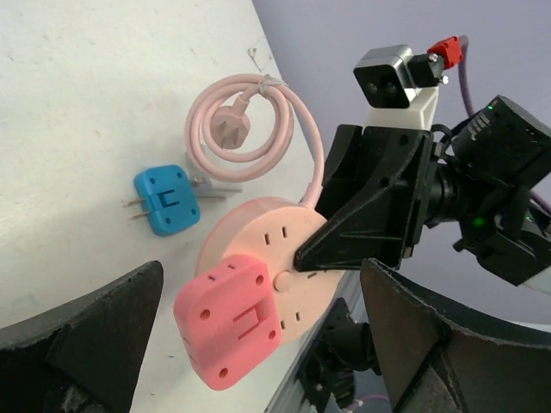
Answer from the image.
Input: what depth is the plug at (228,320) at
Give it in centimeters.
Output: 17.6
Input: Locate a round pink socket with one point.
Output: (258,237)
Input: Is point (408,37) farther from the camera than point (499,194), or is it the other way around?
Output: point (408,37)
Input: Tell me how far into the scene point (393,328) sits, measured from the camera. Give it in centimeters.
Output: 10.8
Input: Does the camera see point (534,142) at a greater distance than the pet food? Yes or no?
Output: not found
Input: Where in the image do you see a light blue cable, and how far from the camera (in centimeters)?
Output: no light blue cable visible
